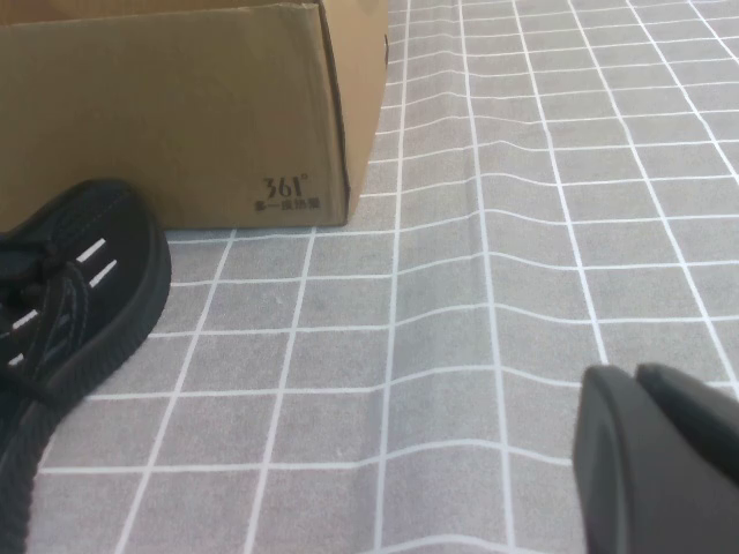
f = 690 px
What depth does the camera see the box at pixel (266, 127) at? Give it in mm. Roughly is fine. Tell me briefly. Its depth is about 366 mm.
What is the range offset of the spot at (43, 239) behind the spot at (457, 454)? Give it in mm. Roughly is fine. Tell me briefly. The spot at (43, 239) is farther by 51 mm.
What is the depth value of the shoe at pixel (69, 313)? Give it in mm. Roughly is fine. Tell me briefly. Depth: 301 mm.
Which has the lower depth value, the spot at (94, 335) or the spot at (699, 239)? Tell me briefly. The spot at (94, 335) is the nearer one.
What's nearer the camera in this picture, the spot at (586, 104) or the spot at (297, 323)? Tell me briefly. Going with the spot at (297, 323).
